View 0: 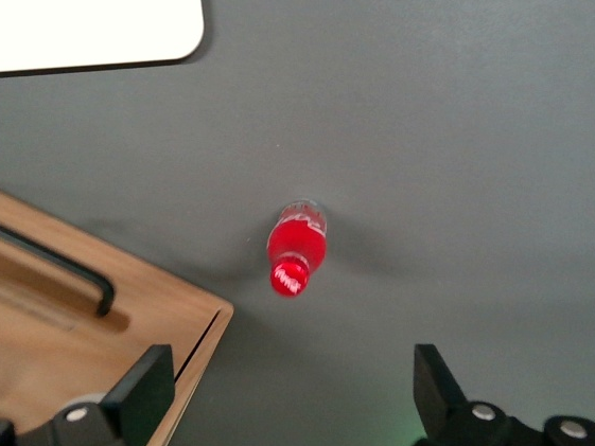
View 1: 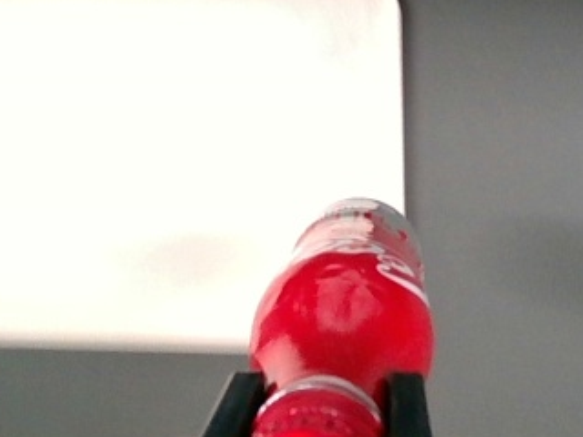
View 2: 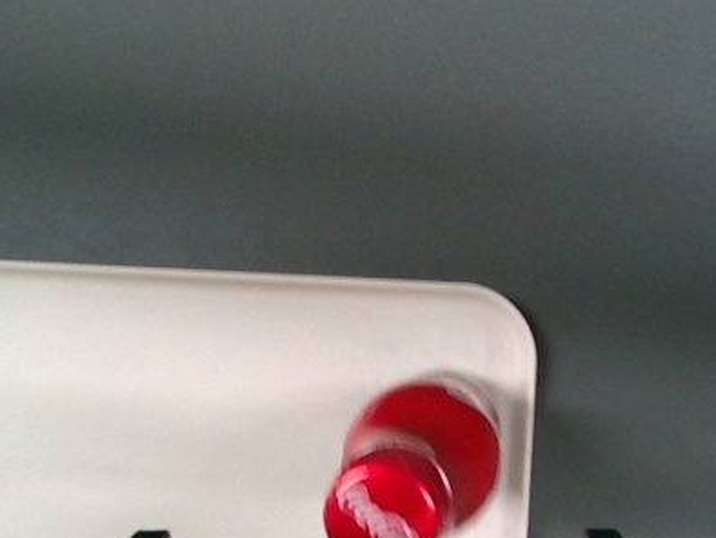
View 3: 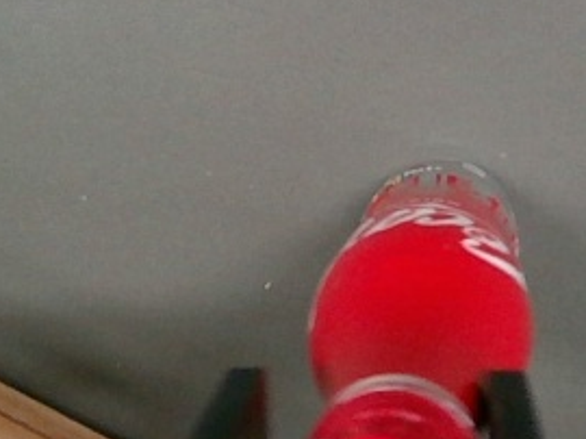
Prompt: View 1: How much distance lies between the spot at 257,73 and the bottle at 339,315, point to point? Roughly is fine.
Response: 35 cm

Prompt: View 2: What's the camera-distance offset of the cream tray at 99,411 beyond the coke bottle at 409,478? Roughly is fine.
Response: 18 cm

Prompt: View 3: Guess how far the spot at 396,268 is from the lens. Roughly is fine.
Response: 18 cm

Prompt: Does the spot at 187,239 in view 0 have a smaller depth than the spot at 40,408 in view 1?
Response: yes

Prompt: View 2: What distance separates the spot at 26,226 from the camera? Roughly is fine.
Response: 38 cm

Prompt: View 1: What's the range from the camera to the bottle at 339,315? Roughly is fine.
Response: 16 cm

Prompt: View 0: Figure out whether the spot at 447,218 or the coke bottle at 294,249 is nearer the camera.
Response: the coke bottle at 294,249

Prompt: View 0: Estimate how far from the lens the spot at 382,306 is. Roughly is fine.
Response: 51 cm

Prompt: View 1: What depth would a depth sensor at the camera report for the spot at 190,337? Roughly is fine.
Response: 53 cm

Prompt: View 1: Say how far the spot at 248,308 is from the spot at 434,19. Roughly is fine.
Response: 24 cm

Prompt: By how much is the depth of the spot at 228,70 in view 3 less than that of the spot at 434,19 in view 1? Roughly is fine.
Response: 15 cm

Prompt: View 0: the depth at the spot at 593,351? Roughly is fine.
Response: 51 cm

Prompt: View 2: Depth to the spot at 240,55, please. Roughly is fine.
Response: 37 cm

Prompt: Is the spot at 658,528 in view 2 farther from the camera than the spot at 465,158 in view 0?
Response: no

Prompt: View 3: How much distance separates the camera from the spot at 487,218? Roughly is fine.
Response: 23 cm

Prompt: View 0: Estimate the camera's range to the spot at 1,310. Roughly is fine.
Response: 36 cm

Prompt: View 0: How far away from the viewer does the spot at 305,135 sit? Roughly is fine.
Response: 46 cm

